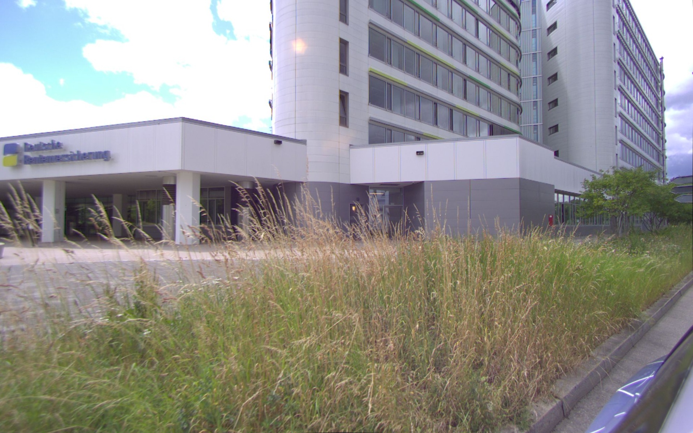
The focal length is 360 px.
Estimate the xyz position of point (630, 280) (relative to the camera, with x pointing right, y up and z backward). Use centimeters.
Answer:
(432, -99, -536)

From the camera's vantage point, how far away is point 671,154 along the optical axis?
73.9 meters

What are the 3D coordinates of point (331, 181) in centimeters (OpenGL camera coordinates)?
(-65, 185, -2218)

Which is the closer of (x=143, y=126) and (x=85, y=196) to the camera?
(x=143, y=126)

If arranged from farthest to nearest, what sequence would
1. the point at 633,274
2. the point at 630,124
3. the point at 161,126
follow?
the point at 630,124
the point at 161,126
the point at 633,274

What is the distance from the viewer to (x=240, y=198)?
71.1 ft

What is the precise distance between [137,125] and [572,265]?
1941cm

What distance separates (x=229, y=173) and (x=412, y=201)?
461 inches

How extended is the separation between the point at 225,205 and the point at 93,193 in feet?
48.3

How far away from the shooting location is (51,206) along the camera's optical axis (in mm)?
21125

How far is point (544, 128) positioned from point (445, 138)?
3623 cm

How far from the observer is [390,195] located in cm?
2858

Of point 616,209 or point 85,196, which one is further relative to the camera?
point 85,196

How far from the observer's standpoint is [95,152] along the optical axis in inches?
718

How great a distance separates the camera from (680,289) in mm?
6950

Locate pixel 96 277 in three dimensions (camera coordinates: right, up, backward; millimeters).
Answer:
(-5056, -1287, -7395)

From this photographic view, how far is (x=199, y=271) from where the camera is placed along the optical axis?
8.22m

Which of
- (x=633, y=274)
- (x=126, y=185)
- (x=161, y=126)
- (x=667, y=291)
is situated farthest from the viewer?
(x=126, y=185)

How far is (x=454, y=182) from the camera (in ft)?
69.5

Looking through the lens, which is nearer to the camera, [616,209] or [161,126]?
[616,209]

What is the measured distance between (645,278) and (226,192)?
75.6 feet

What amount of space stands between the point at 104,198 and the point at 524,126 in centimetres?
5233

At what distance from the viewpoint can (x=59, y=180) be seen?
21392 millimetres
